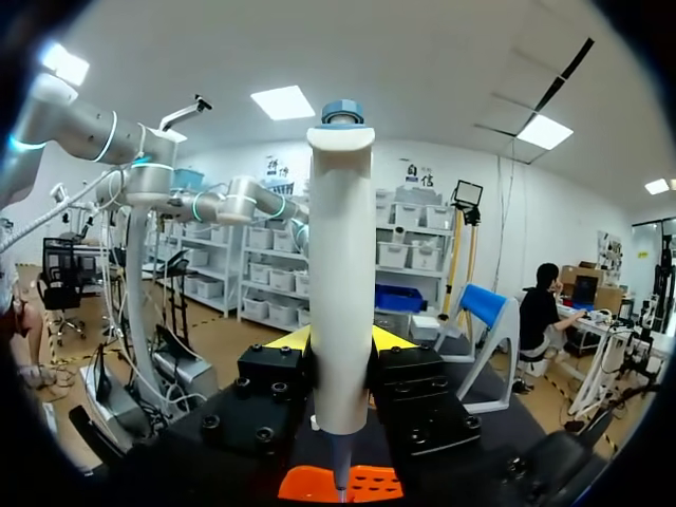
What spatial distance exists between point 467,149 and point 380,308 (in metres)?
2.41

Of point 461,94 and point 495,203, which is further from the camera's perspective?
point 495,203

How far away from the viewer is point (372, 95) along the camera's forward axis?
1.87m

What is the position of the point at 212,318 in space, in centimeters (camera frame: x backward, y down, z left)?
(-240.7, 92.0, 166.2)

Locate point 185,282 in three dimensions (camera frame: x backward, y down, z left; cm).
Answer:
(-282.7, 56.0, 245.5)

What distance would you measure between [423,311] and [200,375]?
2016 mm

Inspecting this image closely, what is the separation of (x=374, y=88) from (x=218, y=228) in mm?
2487

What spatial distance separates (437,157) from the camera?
8.535 feet

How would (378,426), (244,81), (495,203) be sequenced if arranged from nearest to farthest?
(378,426), (244,81), (495,203)

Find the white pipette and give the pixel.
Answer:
(342,275)

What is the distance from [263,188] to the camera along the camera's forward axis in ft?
2.74

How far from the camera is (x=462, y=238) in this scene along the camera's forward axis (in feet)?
8.13

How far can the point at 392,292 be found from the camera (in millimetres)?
2502

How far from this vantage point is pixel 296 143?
9.903 ft

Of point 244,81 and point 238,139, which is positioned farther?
point 238,139

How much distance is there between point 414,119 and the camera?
7.164ft

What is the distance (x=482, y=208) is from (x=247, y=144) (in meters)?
3.69

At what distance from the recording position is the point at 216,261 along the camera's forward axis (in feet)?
10.41
